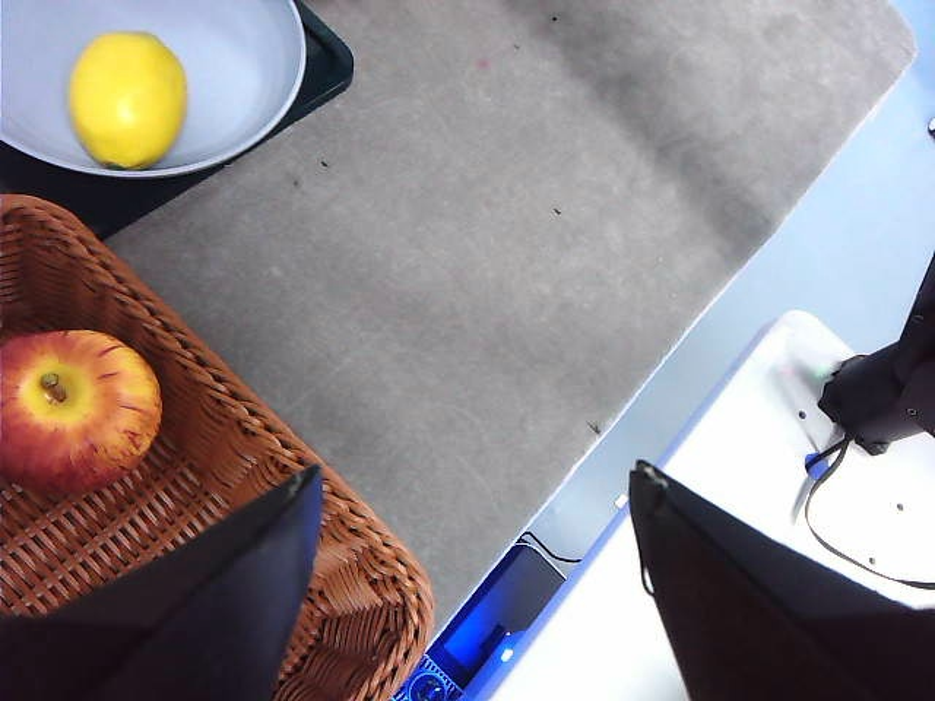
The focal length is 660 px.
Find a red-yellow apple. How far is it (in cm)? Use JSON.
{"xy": [72, 409], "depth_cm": 27.5}
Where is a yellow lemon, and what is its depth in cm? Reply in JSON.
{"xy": [127, 97], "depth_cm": 35.8}
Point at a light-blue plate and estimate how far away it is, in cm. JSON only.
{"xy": [249, 60], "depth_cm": 44.8}
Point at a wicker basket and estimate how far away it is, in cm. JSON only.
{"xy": [221, 482], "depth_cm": 33.7}
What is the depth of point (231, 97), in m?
0.434
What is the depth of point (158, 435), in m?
0.344
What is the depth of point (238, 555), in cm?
9.3
